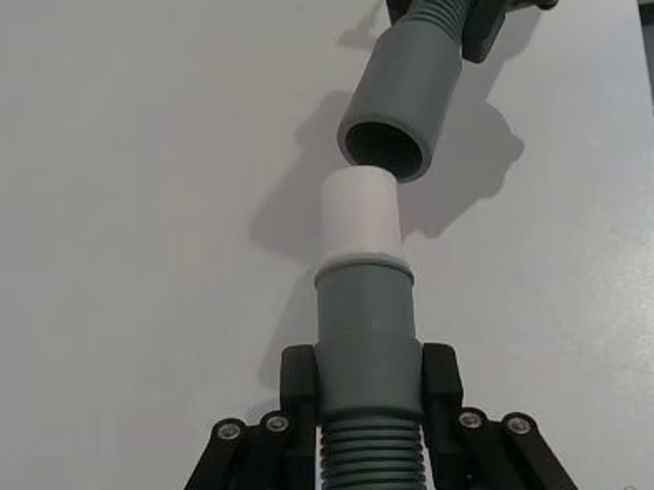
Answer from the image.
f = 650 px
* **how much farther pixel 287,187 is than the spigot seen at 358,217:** 6 inches
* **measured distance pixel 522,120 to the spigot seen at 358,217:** 6 inches
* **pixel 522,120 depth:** 11 inches
